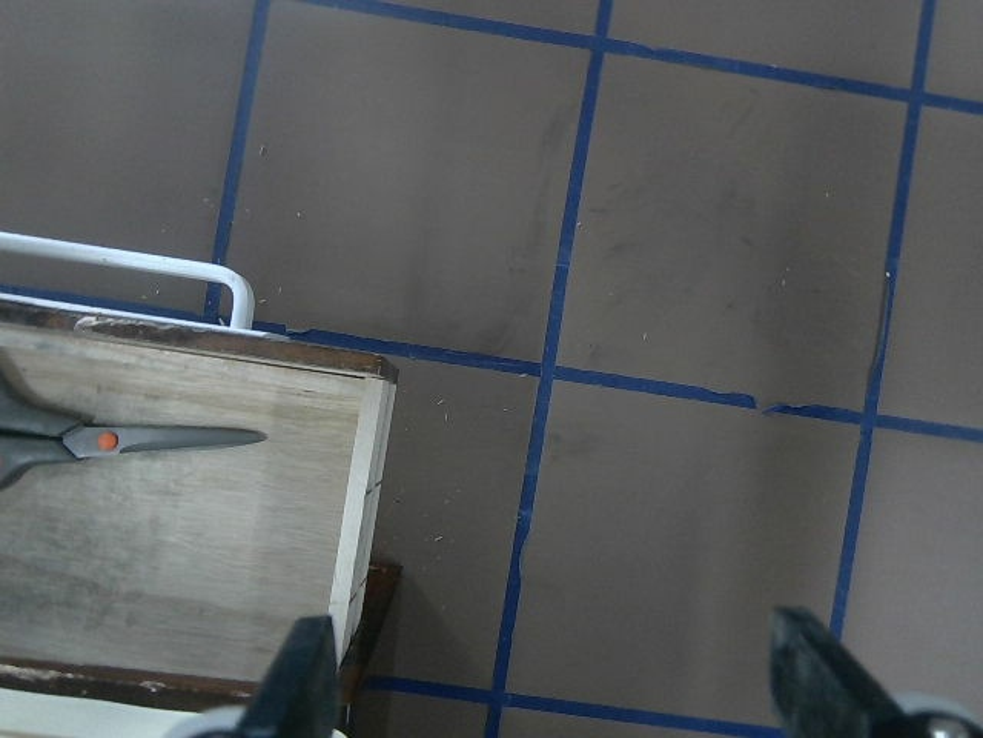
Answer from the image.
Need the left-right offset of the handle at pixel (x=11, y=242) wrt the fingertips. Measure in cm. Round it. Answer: 26cm to the left
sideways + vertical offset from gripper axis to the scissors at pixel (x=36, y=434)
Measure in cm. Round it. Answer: 26cm to the left, 0cm up
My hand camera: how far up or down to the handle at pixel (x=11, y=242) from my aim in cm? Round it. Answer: 10cm up
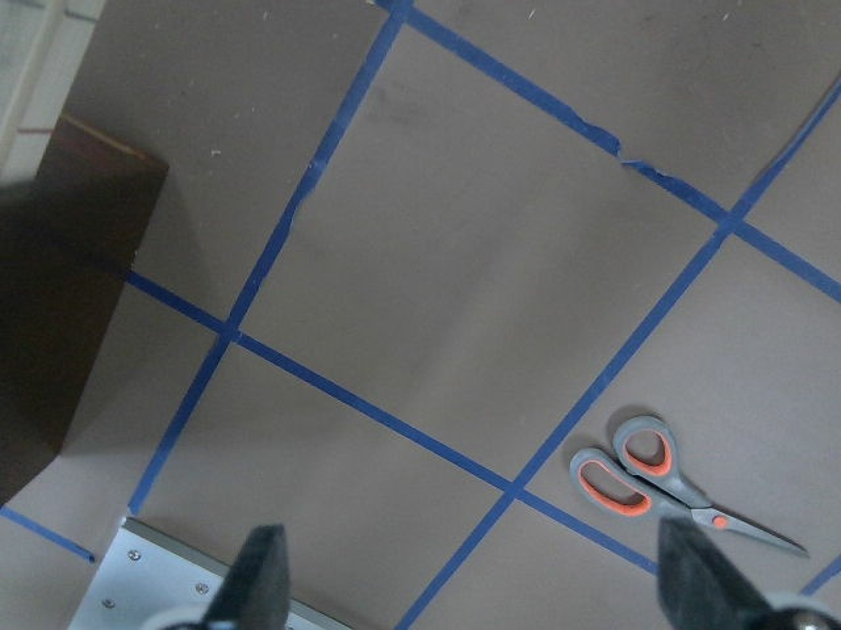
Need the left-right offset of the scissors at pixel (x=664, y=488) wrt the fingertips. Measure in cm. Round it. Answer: 16cm to the right
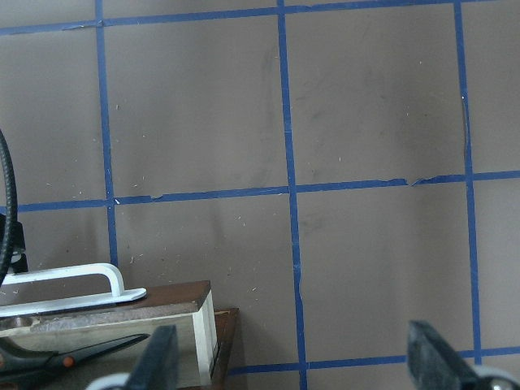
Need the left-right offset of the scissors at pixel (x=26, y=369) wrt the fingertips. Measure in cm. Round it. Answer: 22cm to the left
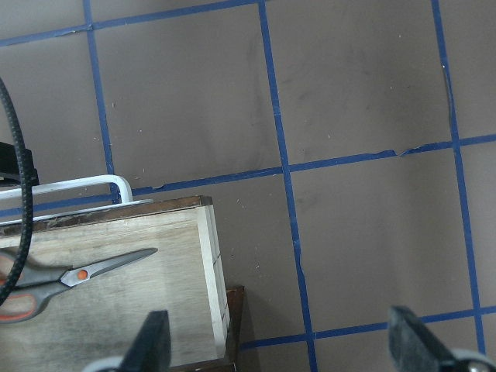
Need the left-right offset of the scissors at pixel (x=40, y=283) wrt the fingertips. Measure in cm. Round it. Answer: 23cm to the left
